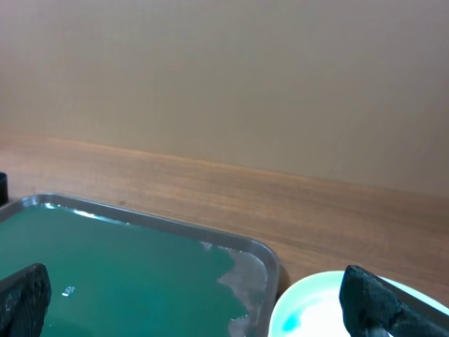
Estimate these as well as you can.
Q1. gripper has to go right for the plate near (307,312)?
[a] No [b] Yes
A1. b

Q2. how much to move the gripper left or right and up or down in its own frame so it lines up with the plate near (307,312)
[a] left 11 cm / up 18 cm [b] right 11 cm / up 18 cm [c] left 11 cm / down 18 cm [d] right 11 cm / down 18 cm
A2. d

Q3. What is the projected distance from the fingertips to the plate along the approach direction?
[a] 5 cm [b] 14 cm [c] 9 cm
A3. b

